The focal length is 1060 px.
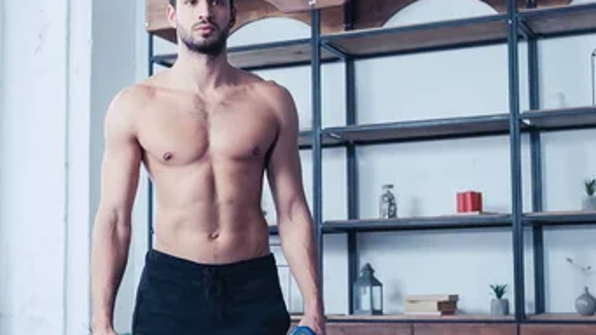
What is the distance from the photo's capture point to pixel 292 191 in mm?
2606

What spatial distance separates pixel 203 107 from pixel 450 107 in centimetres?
207

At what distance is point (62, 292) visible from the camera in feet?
15.4

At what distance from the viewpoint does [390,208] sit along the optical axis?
168 inches

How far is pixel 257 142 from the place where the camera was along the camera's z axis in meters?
2.54

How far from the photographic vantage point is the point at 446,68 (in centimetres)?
445

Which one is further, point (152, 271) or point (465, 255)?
point (465, 255)

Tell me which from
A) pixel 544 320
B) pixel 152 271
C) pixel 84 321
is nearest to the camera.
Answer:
pixel 152 271

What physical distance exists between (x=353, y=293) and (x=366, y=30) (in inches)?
42.6

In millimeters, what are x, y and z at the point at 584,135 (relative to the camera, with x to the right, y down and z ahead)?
(1128, -127, 4179)

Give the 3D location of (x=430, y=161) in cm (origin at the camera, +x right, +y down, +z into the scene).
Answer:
(55, -3, 443)

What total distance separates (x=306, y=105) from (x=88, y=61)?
1006 mm

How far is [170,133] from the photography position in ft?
8.25

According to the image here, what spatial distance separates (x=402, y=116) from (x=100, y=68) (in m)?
1.41

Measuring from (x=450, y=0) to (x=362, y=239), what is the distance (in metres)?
1.07

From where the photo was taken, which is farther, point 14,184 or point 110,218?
point 14,184

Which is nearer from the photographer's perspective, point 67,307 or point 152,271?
point 152,271

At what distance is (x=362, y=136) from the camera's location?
4.41 meters

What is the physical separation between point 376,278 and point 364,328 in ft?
1.31

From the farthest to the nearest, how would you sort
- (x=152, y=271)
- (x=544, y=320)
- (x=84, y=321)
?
(x=84, y=321) > (x=544, y=320) > (x=152, y=271)

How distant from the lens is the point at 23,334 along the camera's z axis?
474 centimetres

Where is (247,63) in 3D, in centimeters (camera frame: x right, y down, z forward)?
(-23, -47, 481)

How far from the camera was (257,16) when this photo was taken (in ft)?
15.8
